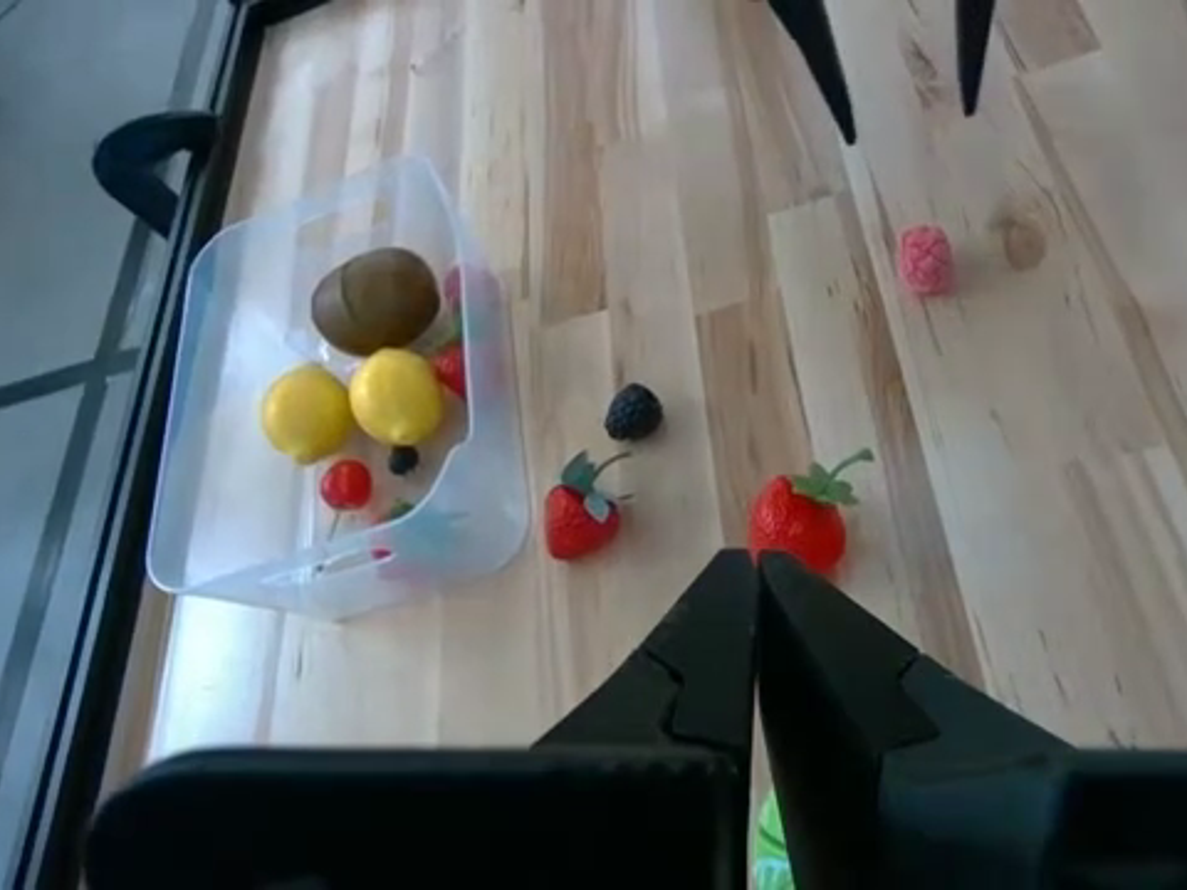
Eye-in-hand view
Question: Which side of the kiwi, left or right as the camera sees it, would you poke so that it slides closer to the dark berry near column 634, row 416?
Answer: left

Question: Scanning the photo bottom row first and moving up, which gets encountered earlier, the kiwi or the small strawberry near column 579, row 508?
Answer: the small strawberry

Question: If every pixel's y is replaced by the image height minus y, which side of the small strawberry near column 579, row 508 does the kiwi land on, right or left?
Answer: left

Question: With y growing downward, would a filter keeping objects whose y is greater than the y of the small strawberry near column 579, row 508 keep the kiwi?
Answer: no

